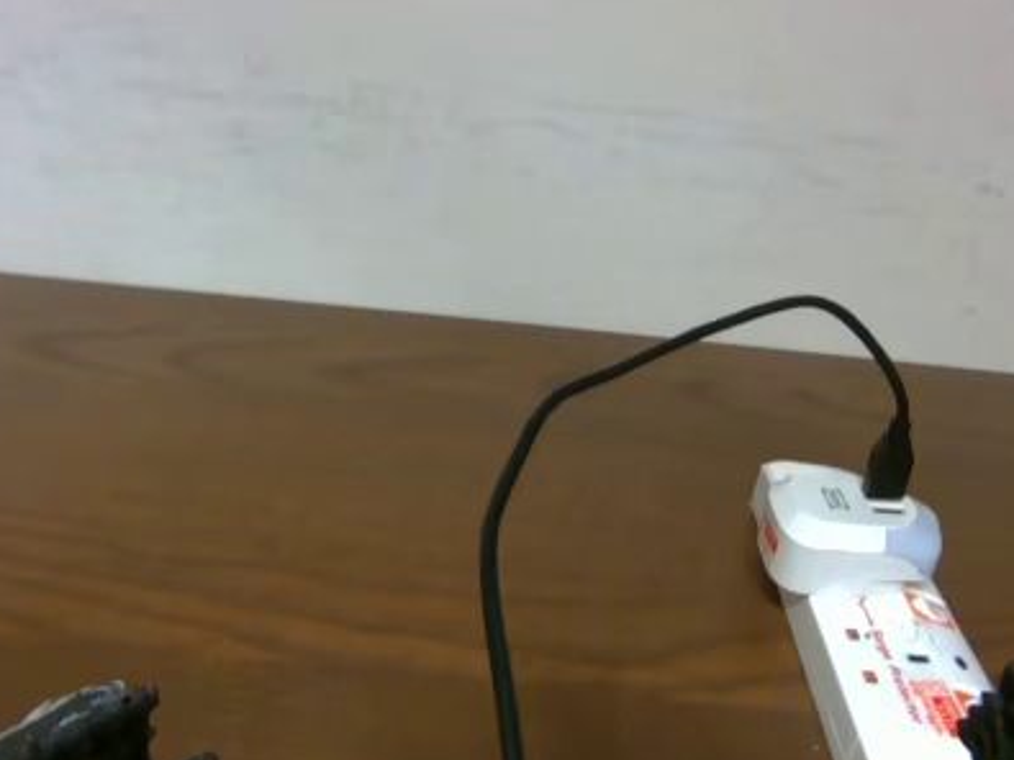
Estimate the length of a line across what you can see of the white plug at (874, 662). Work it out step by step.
True span ≈ 6.6 cm
Edges: (811, 685), (962, 632)
Apparent span = sqrt((962 - 811)^2 + (685 - 632)^2) = 160 px
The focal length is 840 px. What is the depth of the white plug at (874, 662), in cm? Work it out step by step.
Distance = focal length * true span / apparent span = 840 * 6.6 / 160 = 34.6 cm
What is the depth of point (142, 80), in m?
0.546
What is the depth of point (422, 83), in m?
0.543
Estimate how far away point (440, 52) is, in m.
0.533
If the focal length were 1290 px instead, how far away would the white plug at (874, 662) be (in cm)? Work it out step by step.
Distance = focal length * true span / apparent span = 1290 * 6.6 / 160 = 53.2 cm
